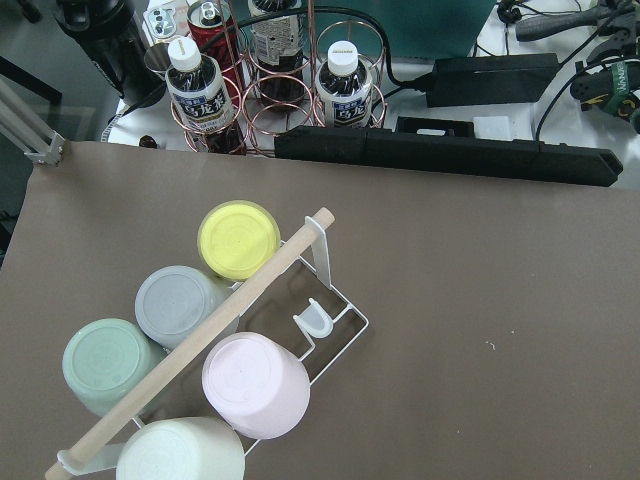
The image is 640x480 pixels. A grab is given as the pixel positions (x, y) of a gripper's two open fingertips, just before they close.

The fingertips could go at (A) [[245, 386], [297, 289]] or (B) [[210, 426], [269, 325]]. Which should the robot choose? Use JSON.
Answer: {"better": "B", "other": "finger_hits_object"}

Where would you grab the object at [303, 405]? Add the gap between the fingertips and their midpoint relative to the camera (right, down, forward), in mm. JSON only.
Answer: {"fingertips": [[219, 431], [293, 341]], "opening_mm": 82, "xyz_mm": [-46, 105, 342]}

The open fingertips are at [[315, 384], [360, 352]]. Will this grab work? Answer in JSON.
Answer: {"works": false, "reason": "misses"}

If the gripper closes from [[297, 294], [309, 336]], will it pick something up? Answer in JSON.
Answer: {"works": false, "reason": "finger_hits_object"}

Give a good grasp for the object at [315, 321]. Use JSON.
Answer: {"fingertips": [[296, 346], [335, 307]]}

